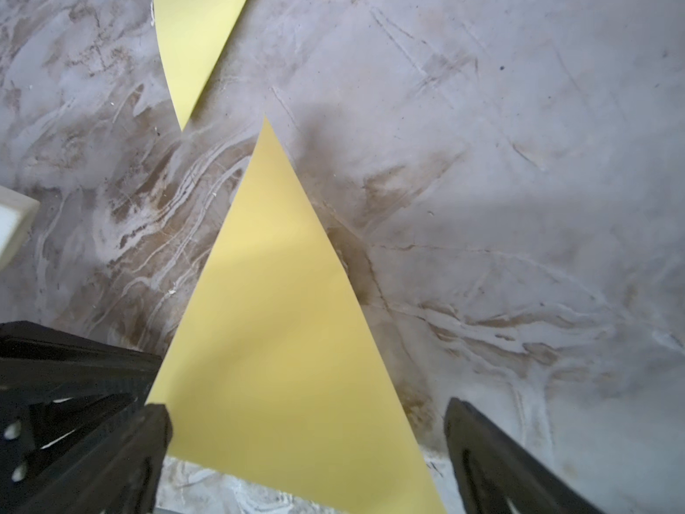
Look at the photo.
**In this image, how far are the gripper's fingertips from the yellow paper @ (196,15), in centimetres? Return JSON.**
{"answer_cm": 21.7}

